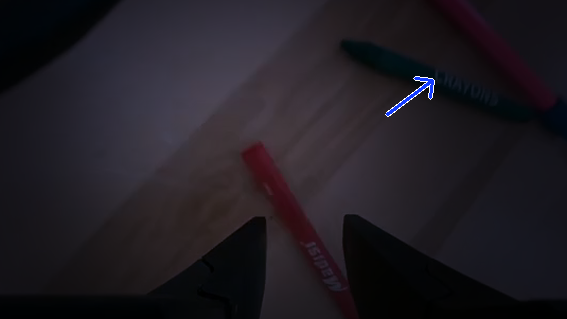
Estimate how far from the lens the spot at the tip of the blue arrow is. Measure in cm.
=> 12.8
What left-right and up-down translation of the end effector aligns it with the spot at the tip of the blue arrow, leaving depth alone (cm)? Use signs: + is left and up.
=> [-4.9, +4.4]
